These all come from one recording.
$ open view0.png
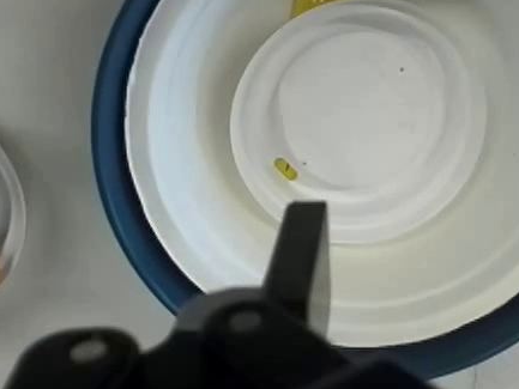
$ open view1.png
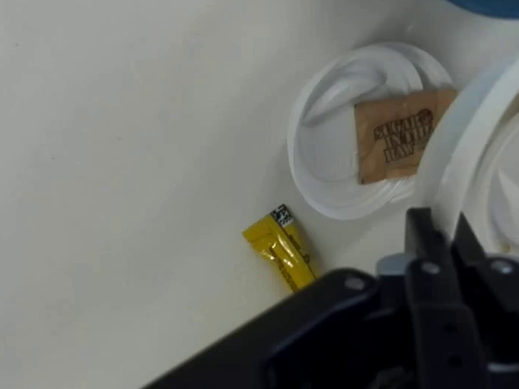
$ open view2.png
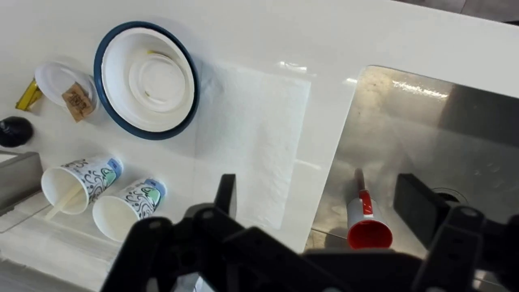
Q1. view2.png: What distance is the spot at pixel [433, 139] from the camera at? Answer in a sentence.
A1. The depth is 64 cm.

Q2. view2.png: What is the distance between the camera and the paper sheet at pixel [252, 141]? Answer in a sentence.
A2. Its depth is about 52 cm.

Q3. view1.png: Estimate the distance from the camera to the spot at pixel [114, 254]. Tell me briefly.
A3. Looks like 31 cm.

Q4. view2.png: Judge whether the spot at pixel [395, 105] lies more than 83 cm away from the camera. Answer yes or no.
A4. no

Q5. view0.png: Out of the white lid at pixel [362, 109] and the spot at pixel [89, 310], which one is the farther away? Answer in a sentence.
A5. The spot at pixel [89, 310] is the more distant one.

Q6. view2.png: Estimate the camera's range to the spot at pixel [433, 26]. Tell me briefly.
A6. Somewhere near 41 cm.

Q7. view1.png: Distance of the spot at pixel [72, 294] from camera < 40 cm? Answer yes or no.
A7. yes

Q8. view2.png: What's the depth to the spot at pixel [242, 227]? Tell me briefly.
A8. 11 cm, roughly.

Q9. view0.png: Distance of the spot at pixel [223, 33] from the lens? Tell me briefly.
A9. Estimated at 31 cm.

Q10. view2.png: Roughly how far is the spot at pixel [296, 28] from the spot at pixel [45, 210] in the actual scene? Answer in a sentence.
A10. My estimate is 57 cm.

